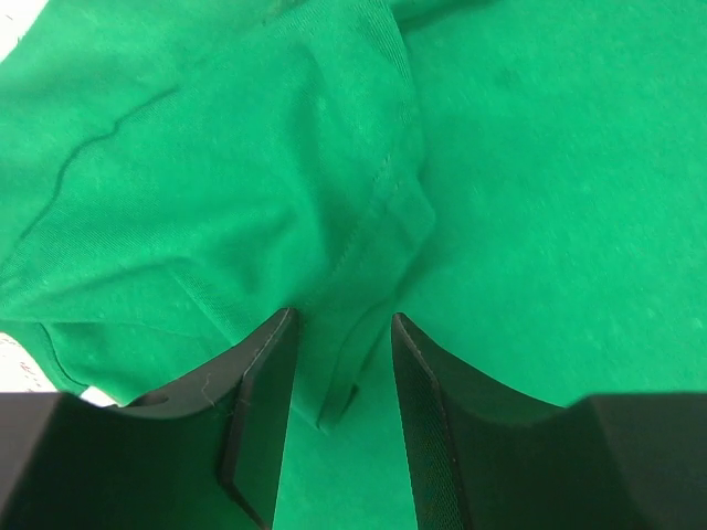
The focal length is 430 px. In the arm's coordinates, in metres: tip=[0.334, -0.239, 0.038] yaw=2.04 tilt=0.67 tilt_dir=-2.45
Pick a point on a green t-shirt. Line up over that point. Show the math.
Green t-shirt: at (477, 168)
Where the gripper would land: (346, 311)
Error right in the picture ≈ 0.044 m
Error up in the picture ≈ 0.052 m
Picture right, in the arm's axes = (cos(yaw), sin(yaw)) = (cos(2.04), sin(2.04)) = (-0.452, 0.892)
Picture up, in the arm's axes = (-sin(yaw), cos(yaw)) = (-0.892, -0.452)
Move = error right · picture right + error up · picture up = 0.044 · (-0.452, 0.892) + 0.052 · (-0.892, -0.452) = (-0.066, 0.016) m
Target = tip + move = (0.334, -0.239) + (-0.066, 0.016) = (0.268, -0.223) m
Distance to move = √((-0.066)² + 0.016²) = 0.068 m
Lined up already (within 0.02 m)? 0.068 ≥ 0.02, so no
